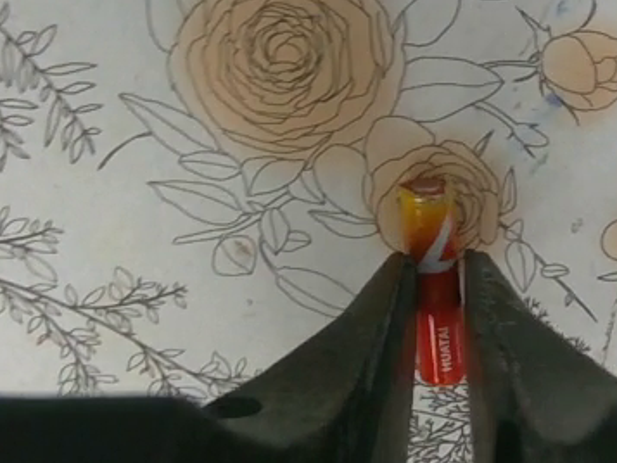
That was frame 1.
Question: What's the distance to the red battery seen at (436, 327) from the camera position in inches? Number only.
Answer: 6.0

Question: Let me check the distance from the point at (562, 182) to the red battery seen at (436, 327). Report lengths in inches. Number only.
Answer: 1.5

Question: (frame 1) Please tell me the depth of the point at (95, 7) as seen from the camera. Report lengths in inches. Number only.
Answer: 5.4

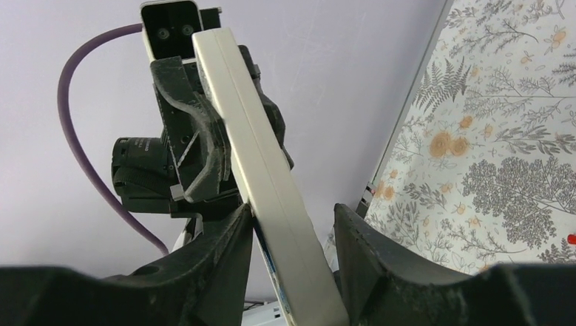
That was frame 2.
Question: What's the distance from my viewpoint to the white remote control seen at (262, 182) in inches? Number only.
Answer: 5.0

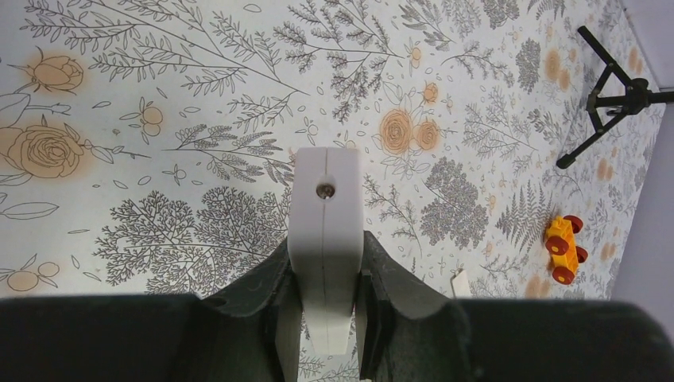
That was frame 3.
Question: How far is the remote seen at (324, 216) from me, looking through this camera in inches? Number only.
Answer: 3.6

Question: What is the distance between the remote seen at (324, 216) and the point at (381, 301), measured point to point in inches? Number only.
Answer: 1.0

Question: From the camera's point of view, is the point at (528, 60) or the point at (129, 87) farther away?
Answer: point at (528, 60)

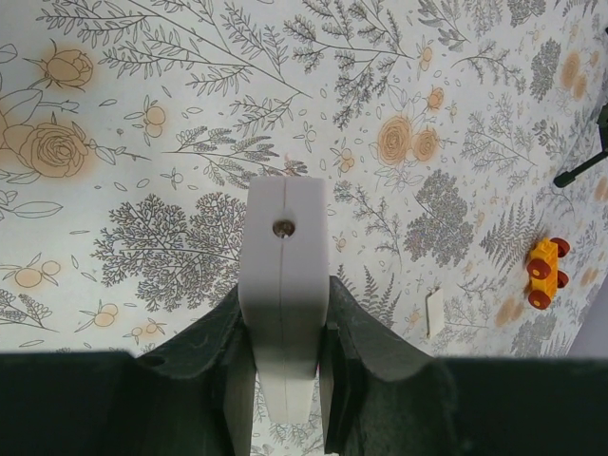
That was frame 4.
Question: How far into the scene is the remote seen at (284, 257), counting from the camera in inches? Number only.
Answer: 3.7

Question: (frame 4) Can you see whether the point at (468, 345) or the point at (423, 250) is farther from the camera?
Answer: point at (468, 345)

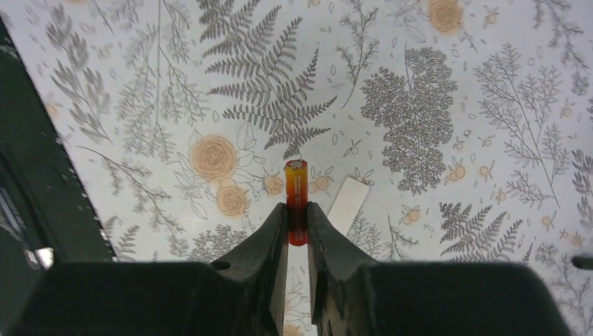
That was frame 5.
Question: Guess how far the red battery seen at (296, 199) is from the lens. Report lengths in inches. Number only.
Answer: 5.4

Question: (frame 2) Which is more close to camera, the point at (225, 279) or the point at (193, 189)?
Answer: point at (225, 279)

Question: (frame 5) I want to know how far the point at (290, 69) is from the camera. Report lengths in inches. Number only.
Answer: 10.2

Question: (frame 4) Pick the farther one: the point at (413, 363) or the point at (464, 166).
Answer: point at (464, 166)

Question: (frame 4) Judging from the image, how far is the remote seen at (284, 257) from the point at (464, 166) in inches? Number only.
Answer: 13.9

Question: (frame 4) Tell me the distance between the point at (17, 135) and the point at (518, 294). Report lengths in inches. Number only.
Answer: 23.6

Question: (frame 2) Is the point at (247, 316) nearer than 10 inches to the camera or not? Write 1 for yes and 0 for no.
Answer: 0

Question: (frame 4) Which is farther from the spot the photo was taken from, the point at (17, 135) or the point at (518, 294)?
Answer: point at (518, 294)

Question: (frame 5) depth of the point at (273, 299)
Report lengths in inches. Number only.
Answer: 2.9

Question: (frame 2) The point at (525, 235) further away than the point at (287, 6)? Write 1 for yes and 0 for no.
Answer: 0

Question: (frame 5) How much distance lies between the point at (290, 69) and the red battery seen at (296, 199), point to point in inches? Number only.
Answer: 6.2

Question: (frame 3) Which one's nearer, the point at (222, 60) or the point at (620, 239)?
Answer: point at (222, 60)

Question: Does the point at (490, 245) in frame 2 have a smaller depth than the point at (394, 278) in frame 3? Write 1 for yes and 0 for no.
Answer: 0

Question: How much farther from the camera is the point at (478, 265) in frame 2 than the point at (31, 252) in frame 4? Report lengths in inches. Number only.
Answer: 7.8

